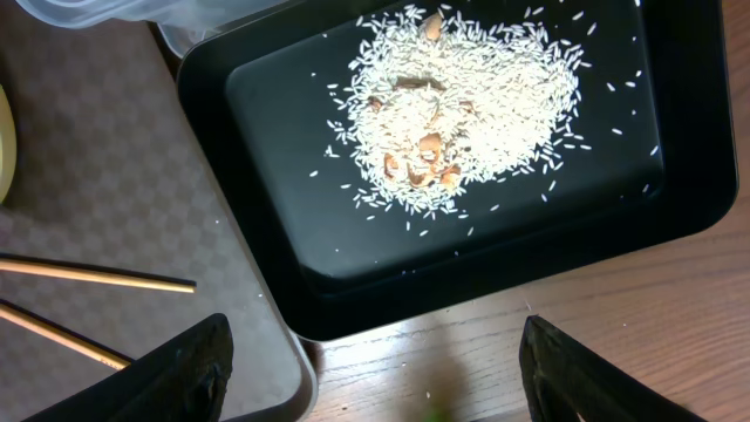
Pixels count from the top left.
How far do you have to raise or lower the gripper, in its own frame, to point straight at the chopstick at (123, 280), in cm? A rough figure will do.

9 cm down.

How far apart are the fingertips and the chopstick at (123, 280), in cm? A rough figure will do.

Approx. 26 cm.

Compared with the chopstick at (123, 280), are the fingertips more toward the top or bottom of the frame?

Bottom.

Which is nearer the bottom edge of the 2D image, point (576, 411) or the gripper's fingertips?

Point (576, 411).

